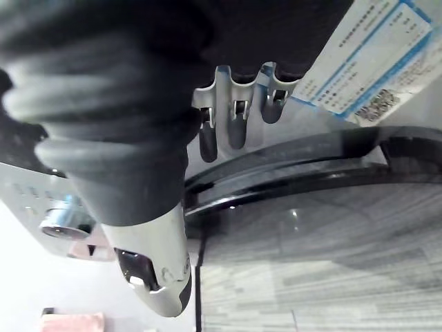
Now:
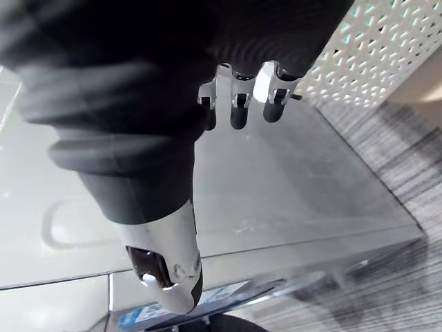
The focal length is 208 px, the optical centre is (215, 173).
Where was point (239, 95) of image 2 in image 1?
on the gripper
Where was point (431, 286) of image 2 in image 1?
out of view
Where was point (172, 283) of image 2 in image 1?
on the gripper
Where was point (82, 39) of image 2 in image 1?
on the gripper
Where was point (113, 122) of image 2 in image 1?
on the gripper
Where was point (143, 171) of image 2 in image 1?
on the gripper
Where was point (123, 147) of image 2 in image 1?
on the gripper
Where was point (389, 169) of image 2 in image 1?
out of view
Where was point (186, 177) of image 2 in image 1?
on the gripper
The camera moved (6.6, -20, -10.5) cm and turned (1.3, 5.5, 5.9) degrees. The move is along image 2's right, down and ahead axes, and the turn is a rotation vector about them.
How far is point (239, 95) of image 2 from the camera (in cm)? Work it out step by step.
Match in image 1: it moves with the camera, so can't triangulate
Depth by eye ≈ 15.3 cm
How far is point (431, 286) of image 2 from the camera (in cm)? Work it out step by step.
Match in image 1: out of view, so can't triangulate
Depth by eye ≈ 48.2 cm
